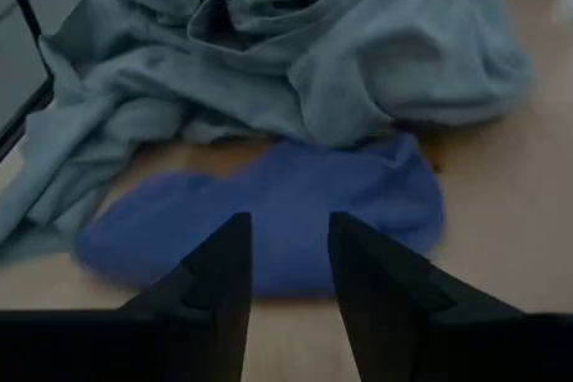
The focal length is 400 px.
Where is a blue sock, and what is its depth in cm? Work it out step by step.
Location: (268, 222)
Endpoints: (81, 233), (442, 210)
Size in the image = √((442 - 81)² + (233 - 210)²) = 362 px
Physical size ≈ 15.3 cm
Depth = focal length × physical size / size in the image = 400 × 15.3 / 362 = 16.9 cm
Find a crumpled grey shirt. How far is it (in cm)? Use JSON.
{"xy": [288, 35], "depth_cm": 17.4}
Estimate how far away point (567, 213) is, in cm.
16.5
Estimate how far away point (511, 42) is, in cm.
18.1
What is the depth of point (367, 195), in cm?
16.7
